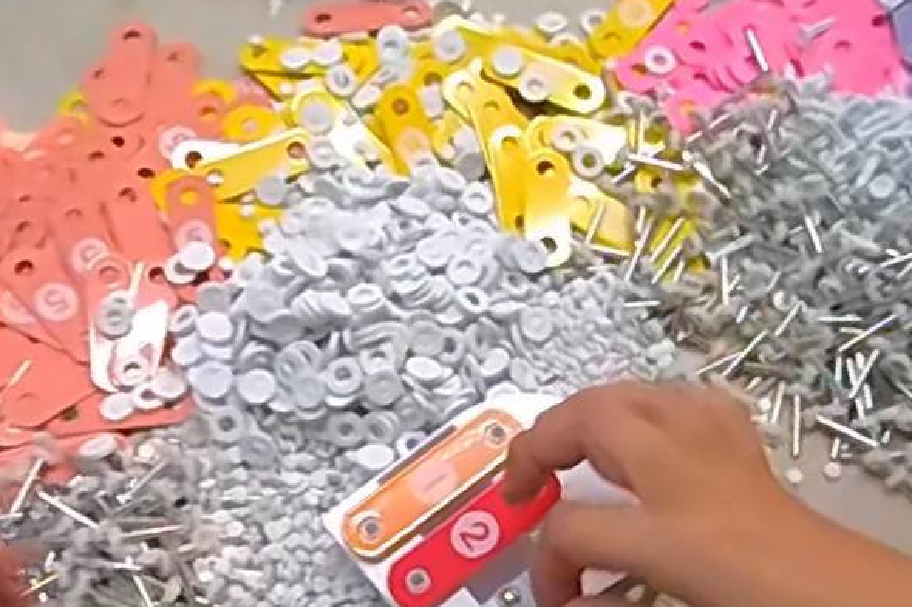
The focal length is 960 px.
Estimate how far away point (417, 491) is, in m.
0.397
